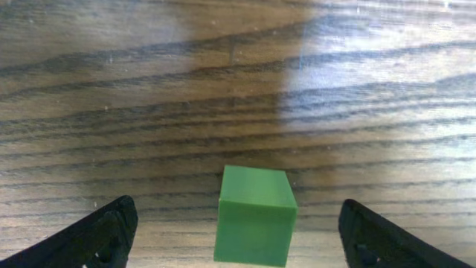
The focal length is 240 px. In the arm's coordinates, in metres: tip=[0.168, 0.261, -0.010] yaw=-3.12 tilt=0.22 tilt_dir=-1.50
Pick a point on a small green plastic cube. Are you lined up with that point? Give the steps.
Small green plastic cube: pixel (254, 212)
Going straight down, the gripper lands at: (237, 211)
Gap right in the image ≈ 0.005 m
Gap up in the image ≈ 0.010 m
Image right, in the arm's axes = (cos(yaw), sin(yaw)) = (cos(-3.12), sin(-3.12)) = (-1.000, -0.022)
Image up, in the arm's axes = (-sin(yaw), cos(yaw)) = (0.022, -1.000)
Move = gap right · image right + gap up · image up = 0.005 · (-1.000, -0.022) + 0.010 · (0.022, -1.000) = (-0.005, -0.010) m
Goal = tip + move = (0.168, 0.261) + (-0.005, -0.010) = (0.163, 0.251) m
Length of the move = √((-0.005)² + (-0.010)²) = 0.011 m
Lined up (within 0.02 m)? 0.011 < 0.02, so yes
